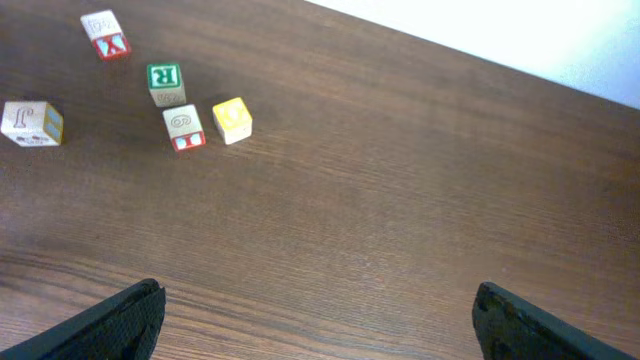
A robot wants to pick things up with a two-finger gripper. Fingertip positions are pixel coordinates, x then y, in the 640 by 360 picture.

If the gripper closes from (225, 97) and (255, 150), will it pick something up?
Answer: Yes

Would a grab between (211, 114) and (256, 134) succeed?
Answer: Yes

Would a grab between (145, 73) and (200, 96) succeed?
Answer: Yes

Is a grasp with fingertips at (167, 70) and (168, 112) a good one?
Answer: Yes

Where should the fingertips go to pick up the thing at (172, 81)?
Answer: [[142, 92], [195, 88]]

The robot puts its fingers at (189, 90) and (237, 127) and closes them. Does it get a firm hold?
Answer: No

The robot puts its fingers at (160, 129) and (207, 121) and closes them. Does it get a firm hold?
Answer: Yes

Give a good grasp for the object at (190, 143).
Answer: [[163, 137], [208, 129]]

